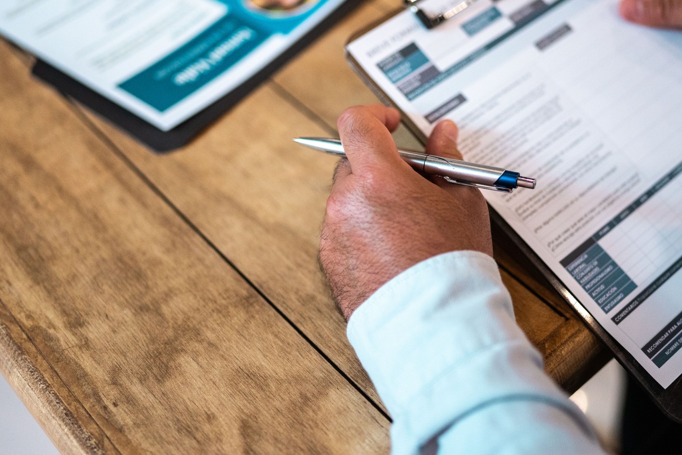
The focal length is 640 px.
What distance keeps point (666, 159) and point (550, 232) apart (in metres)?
0.15

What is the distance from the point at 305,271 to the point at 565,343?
0.23m

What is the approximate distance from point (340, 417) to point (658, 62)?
0.48m

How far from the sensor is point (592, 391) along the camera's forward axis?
1043 millimetres

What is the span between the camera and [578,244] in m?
0.54

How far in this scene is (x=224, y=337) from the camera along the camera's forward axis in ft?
1.77

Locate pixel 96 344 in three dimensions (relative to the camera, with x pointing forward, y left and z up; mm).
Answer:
(542, 202, -97)

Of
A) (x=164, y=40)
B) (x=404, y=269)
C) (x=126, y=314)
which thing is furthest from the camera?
(x=164, y=40)

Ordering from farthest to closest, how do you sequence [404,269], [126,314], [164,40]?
[164,40]
[126,314]
[404,269]

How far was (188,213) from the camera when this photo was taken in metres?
0.63

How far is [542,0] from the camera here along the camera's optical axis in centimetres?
65

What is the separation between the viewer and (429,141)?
0.55 meters

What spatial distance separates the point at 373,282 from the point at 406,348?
0.20 feet

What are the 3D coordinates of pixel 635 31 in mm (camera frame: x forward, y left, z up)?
(647, -310, 206)

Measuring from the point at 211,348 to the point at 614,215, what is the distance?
369 millimetres

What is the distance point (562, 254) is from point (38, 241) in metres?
0.48

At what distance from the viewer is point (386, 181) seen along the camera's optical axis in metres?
0.50

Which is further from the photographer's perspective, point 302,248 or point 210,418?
point 302,248

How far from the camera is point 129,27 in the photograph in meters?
0.77

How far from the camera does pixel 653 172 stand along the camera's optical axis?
1.90ft

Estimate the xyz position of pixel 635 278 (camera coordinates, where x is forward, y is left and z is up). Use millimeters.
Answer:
(536, -253, -44)

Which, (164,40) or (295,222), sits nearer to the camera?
(295,222)

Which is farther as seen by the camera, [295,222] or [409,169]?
[295,222]
